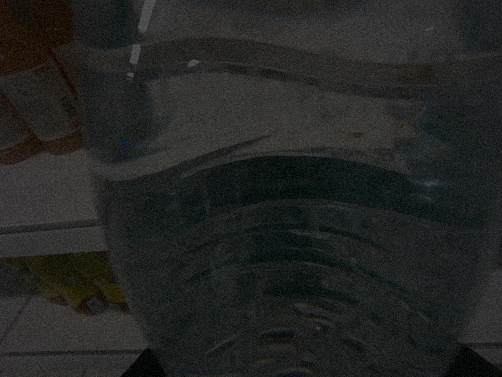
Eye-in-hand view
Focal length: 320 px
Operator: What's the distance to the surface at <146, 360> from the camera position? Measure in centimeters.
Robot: Maybe 6.3 cm.
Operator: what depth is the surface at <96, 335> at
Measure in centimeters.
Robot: Approximately 52.6 cm.
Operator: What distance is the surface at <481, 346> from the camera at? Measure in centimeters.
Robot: About 42.6 cm from the camera.
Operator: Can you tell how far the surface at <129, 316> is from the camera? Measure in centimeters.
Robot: Its depth is about 54.7 cm.
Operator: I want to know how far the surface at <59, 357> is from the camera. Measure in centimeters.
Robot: 51.8 cm, roughly.
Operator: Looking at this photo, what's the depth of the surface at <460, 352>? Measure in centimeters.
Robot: Depth: 6.2 cm.
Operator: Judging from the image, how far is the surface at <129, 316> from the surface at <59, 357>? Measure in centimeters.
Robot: About 12.2 cm.
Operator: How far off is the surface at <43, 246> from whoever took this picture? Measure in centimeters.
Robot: Roughly 31.5 cm.
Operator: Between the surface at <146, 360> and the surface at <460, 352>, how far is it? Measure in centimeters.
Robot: I'd say 6.3 cm.
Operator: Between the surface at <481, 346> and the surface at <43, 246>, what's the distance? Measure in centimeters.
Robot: They're about 55.4 cm apart.
